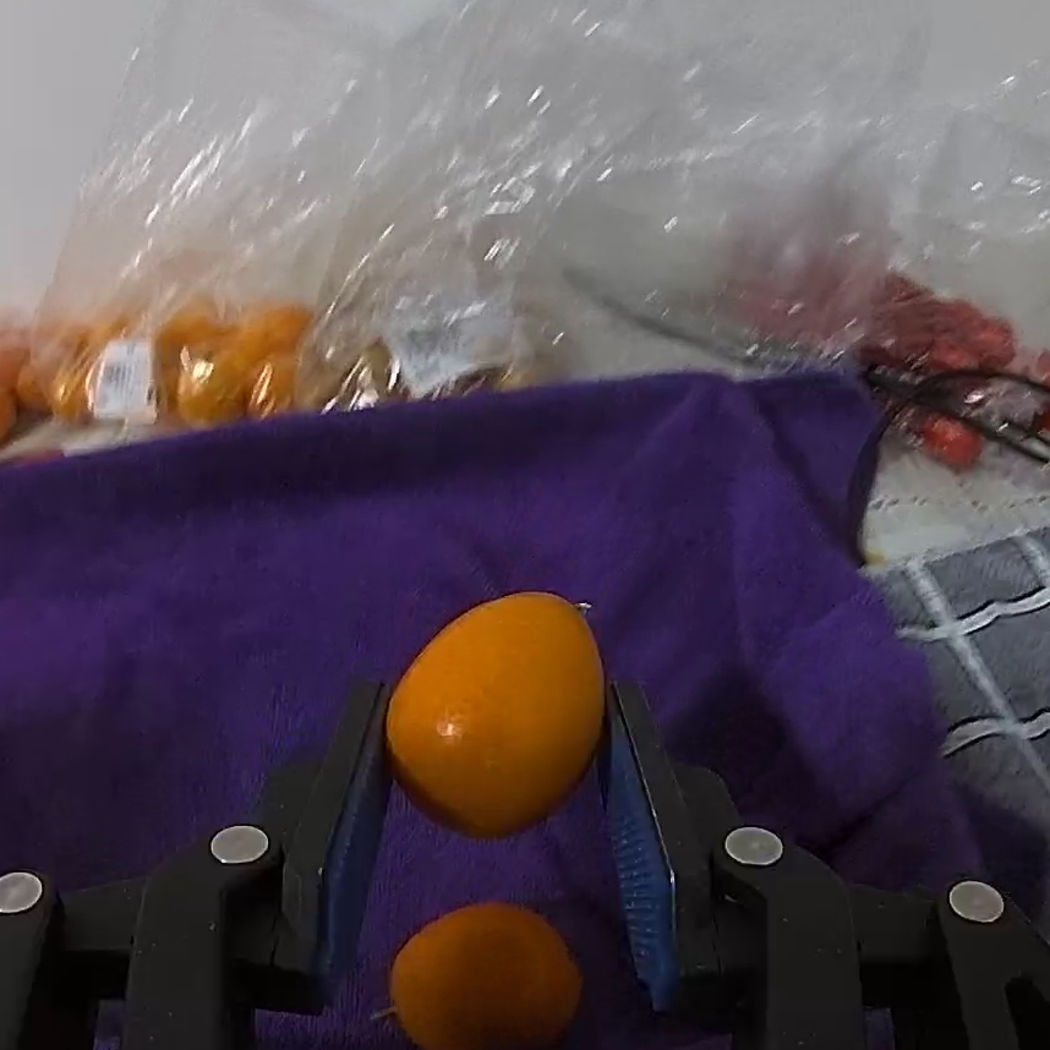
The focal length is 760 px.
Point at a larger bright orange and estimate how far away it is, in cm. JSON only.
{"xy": [498, 714], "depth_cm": 10.4}
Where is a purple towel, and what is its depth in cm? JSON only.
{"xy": [85, 652], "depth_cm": 21.8}
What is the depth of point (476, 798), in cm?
10.0
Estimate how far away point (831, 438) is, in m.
0.241
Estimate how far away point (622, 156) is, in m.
0.230
